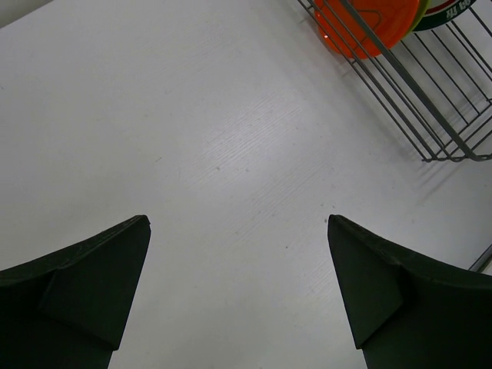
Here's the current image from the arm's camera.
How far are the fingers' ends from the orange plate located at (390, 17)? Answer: Estimated at 390 mm.
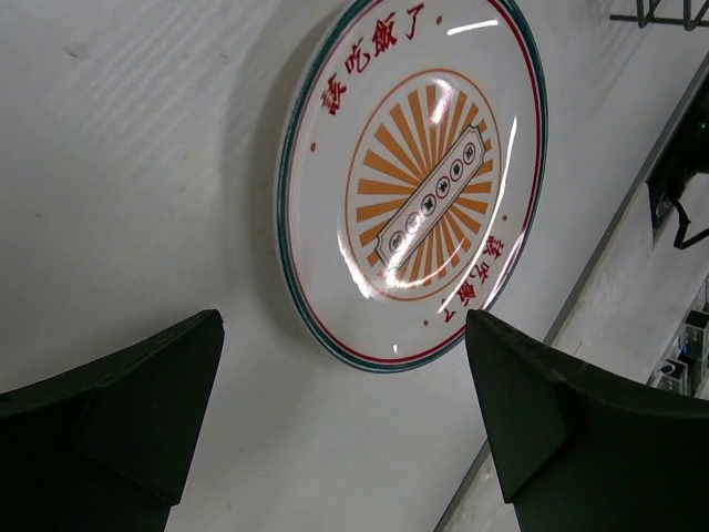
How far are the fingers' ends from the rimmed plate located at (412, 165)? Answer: Estimated at 85 mm.
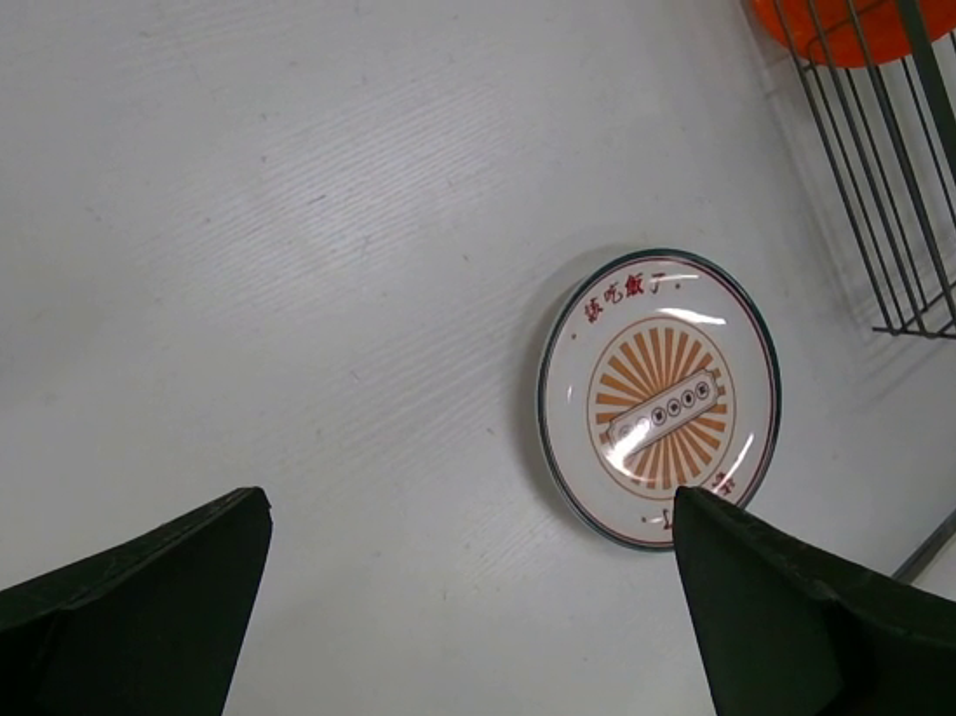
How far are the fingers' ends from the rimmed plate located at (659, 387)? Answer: Estimated at 287 mm.
